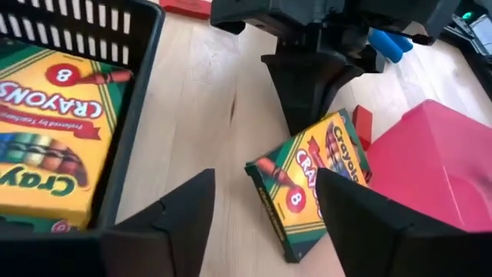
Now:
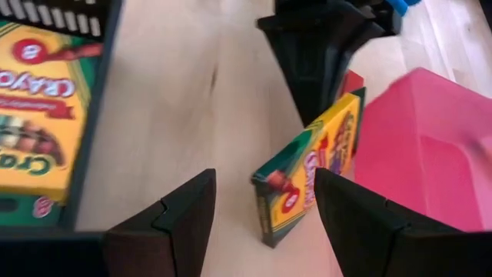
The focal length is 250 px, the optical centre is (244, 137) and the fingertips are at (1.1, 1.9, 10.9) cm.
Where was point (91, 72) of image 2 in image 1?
[120, 96]
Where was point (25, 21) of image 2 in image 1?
[60, 49]
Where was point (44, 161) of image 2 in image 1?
[67, 181]
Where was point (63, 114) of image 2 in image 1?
[90, 134]
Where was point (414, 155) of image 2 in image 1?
[441, 181]
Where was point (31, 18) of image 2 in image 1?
[66, 45]
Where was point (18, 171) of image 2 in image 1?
[41, 191]
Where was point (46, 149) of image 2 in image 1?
[70, 169]
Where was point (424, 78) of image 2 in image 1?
[436, 109]
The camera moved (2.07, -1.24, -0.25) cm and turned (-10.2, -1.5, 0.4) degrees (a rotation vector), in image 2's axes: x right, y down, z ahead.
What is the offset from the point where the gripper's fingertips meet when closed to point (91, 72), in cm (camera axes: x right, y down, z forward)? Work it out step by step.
In image 1: (120, 96)
Lens distortion: small
Without the rotation = (120, 96) rotated by (10.2, 1.5, -0.4) degrees = (122, 50)
Parallax in x = 122 − 91 = 31 px
Pixels from centre = 122 − 244 = -122 px
Depth = (focal length × move right − pixels from centre × move ahead) / parallax = (250 × 2.07 − (-122) × (-0.25)) / 31 = (517.5 − 30.5) / 31 = 487 / 31 = 15.7 cm
Right of the camera = (x − centre x) × depth / focal length = (91 − 244) × 15.7 / 250 = -9.6 cm
Down from the camera = (y − centre y) × depth / focal length = (72 − 137) × 15.7 / 250 = -4.1 cm
Offset = (right, down, depth) − fingertips = (-9.6, -4.1, 15.7) − (1.1, 1.9, 10.9) = (-10.7, -6.0, 4.8) cm
Would the fingertips close on that exact spot? no
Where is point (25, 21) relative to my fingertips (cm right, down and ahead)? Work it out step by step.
In image 1: (60, 49)
Lens distortion: small
Without the rotation = (60, 49) rotated by (10.2, 1.5, -0.4) degrees = (54, -1)
Parallax in x = 54 − 25 = 29 px
Pixels from centre = 54 − 244 = -190 px
Depth = (focal length × move right − pixels from centre × move ahead) / parallax = (250 × 2.07 − (-190) × (-0.25)) / 29 = (517.5 − 47.5) / 29 = 470 / 29 = 16.2 cm
Right of the camera = (x − centre x) × depth / focal length = (25 − 244) × 16.2 / 250 = -14.2 cm
Down from the camera = (y − centre y) × depth / focal length = (21 − 137) × 16.2 / 250 = -7.5 cm
Offset = (right, down, depth) − fingertips = (-14.2, -7.5, 16.2) − (1.1, 1.9, 10.9) = (-15.3, -9.4, 5.3) cm
Would the fingertips close on that exact spot? no
